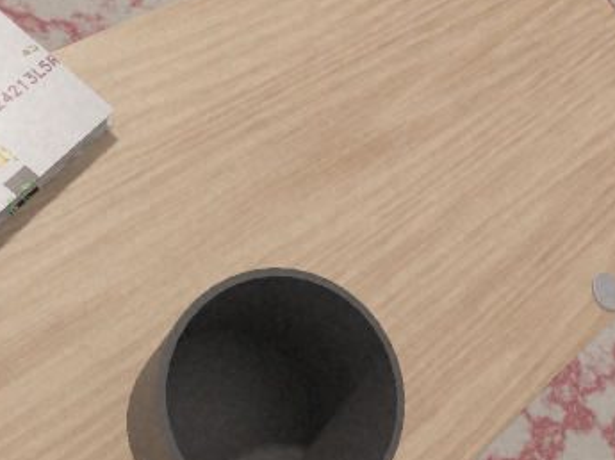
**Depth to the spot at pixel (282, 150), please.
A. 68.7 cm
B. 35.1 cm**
B

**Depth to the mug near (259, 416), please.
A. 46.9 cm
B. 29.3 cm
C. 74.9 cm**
B

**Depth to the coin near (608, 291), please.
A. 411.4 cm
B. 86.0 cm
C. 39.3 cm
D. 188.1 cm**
C

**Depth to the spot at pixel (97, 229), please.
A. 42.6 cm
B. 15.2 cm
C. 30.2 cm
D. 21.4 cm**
C

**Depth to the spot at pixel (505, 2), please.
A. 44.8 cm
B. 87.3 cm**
A

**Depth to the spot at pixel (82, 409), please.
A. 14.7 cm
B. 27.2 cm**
B

